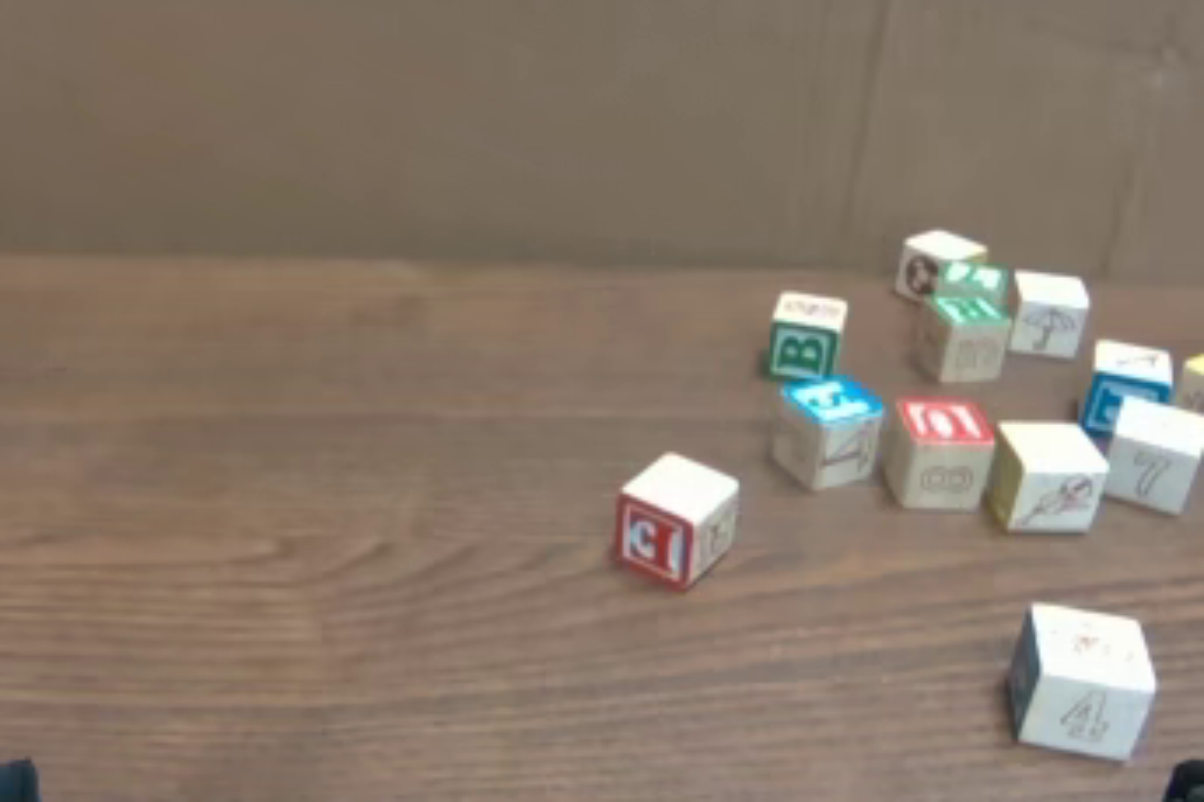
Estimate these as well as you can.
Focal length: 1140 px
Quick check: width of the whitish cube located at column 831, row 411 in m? 0.039
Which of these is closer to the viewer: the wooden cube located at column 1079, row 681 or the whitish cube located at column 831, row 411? wooden cube
